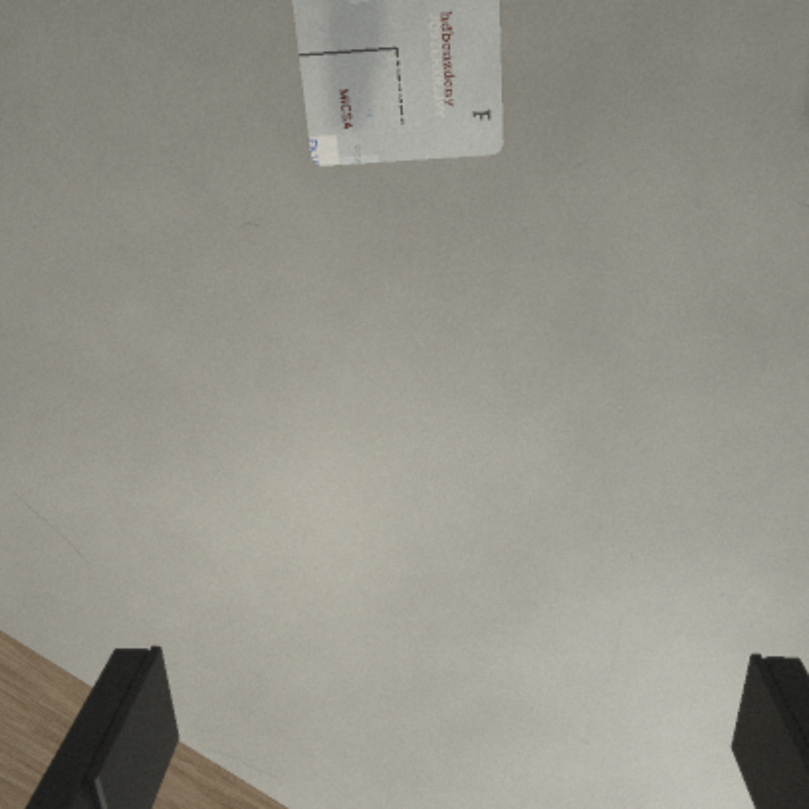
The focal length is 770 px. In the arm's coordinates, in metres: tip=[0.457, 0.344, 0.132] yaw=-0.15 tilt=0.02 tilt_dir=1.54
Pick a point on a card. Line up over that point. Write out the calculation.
Card: pixel (397, 36)
Going straight down, the gripper lands at: (454, 407)
Gap right in the image ≈ -0.015 m
Gap up in the image ≈ 0.108 m
Image right, in the arm's axes = (cos(yaw), sin(yaw)) = (cos(-0.15), sin(-0.15)) = (0.989, -0.149)
Image up, in the arm's axes = (-sin(yaw), cos(yaw)) = (0.149, 0.989)
Move = gap right * image right + gap up * image up = -0.015 * (0.989, -0.149) + 0.108 * (0.149, 0.989) = (0.001, 0.109) m
New position = tip + move = (0.457, 0.344) + (0.001, 0.109) = (0.458, 0.453) m
Distance to move = sqrt(0.001^2 + 0.109^2) = 0.109 m
Lined up before the move (within 0.02 m)? 0.109 >= 0.02, so no
